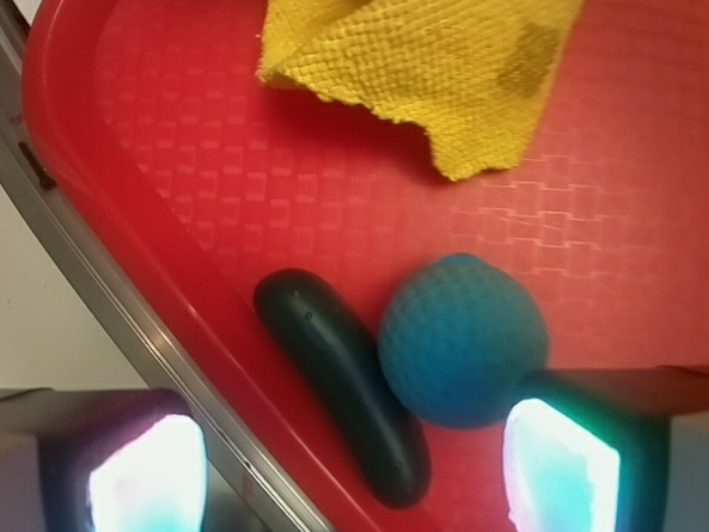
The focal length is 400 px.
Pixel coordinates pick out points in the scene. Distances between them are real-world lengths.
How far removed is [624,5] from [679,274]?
84 millimetres

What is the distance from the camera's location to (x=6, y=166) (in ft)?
0.42

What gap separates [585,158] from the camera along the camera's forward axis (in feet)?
0.38

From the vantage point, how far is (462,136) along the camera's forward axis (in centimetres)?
11.3

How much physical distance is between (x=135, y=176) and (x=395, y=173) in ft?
0.28

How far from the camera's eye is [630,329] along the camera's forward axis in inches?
4.52

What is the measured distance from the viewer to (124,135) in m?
0.13

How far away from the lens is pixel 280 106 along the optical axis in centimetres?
12.5

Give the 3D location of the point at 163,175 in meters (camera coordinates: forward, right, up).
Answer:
(0.130, -0.065, 0.031)

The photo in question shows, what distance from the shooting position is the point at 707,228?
0.367 ft

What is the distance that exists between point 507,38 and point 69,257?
0.500 ft

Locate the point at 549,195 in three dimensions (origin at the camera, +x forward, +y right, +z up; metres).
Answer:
(0.117, 0.058, 0.021)

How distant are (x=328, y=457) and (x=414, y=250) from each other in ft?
0.22

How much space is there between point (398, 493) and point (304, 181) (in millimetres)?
96

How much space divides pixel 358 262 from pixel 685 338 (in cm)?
10.1

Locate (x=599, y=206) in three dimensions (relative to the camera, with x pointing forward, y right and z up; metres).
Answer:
(0.115, 0.072, 0.018)

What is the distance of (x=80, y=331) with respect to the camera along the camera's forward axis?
5.46 inches

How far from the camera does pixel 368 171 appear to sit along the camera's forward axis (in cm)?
12.3
